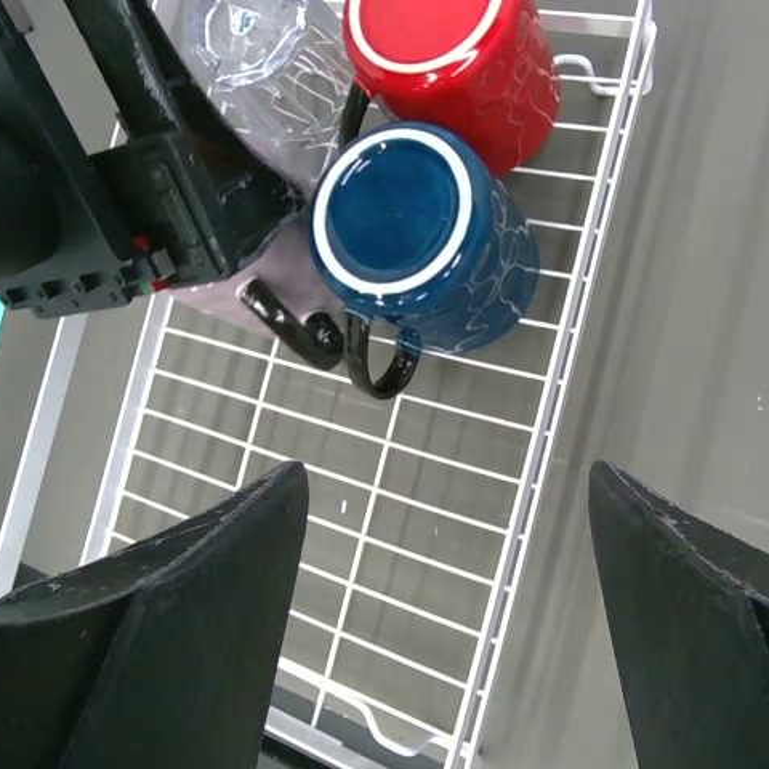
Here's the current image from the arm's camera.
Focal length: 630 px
**Question:** Which sideways direction should the gripper take to stay clear of the dark blue mug seen at [417, 241]?
**Answer:** Right

**Question:** If the fingertips moved straight toward the red mug seen at [447, 56] and could travel 8 centimetres, would they fall short of it? Reply YES or NO.
**Answer:** YES

**Question:** in the picture, is the red mug seen at [447, 56] down or up relative to the dark blue mug seen at [417, 241]?
**Answer:** Up

**Question:** i'm wondering: would 30 centimetres forward leave the fingertips short of the dark blue mug seen at [417, 241]? Reply YES or NO.
**Answer:** NO

